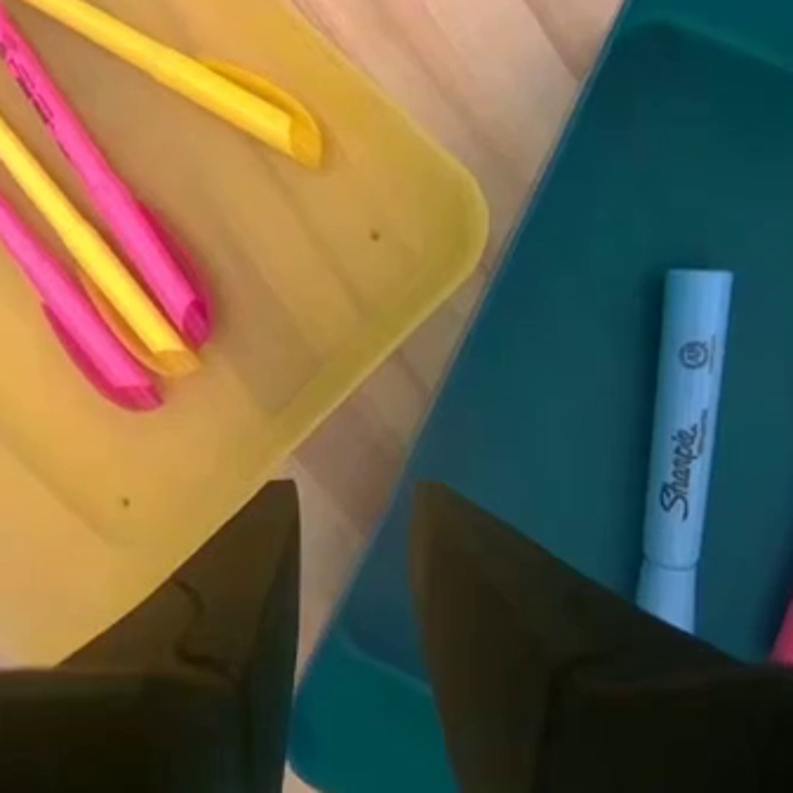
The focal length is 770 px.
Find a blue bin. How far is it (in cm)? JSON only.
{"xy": [577, 264], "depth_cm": 24.6}
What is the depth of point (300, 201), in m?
0.257
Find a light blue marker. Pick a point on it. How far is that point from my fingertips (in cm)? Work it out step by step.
Where the fingertips would meet: at (362, 513), depth ≈ 10.9 cm
Light blue marker: at (688, 436), depth ≈ 23.3 cm
Ahead = object depth - fingertip depth = 23.3 - 10.9 = 12.4 cm
Right of the fingertips ≈ 11.3 cm
Down from the fingertips ≈ -0.2 cm
Total distance = √(ahead² + right² + down²) = √(12.4² + 11.3² + (-0.2)²) = 16.8 cm
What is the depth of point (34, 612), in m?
0.297
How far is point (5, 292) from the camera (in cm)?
27.8
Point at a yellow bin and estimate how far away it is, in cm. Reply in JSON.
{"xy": [424, 238], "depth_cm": 25.2}
